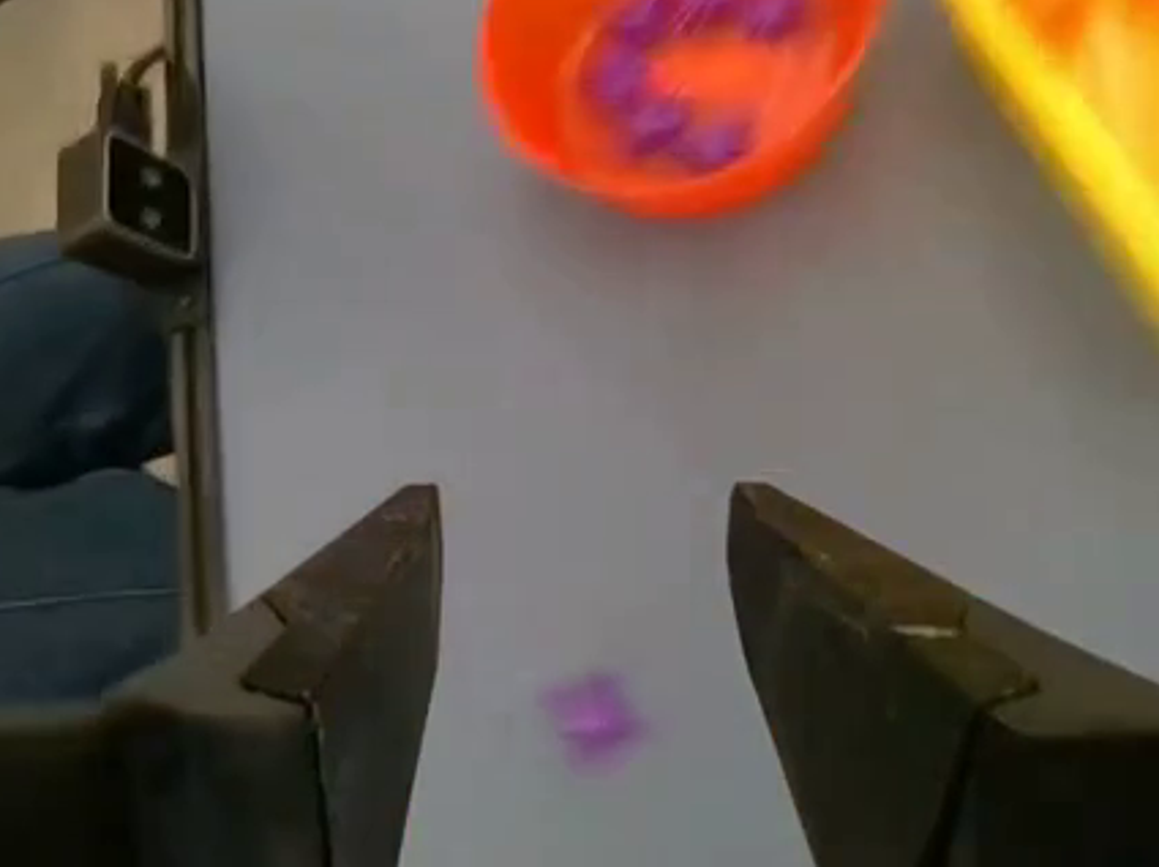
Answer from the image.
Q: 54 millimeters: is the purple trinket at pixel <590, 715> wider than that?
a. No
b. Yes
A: a.
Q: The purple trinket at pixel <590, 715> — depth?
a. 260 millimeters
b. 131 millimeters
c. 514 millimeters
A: a.
